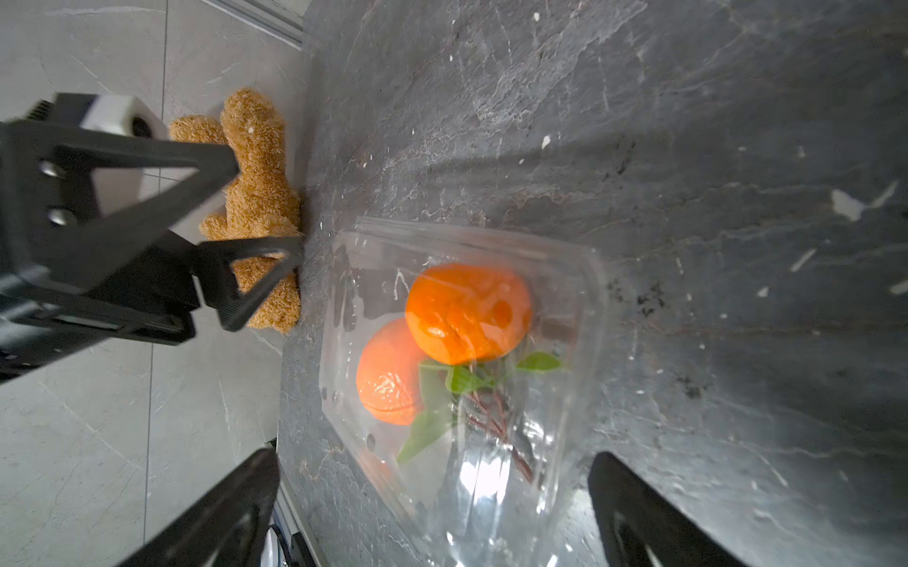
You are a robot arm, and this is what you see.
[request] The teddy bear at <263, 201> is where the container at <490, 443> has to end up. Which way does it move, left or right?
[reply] left
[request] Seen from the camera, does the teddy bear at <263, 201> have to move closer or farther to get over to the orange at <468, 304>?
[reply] closer
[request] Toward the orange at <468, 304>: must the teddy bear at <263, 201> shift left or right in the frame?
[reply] right
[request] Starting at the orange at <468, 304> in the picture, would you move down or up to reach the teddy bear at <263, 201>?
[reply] up
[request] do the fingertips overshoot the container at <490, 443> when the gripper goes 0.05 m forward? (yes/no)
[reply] no
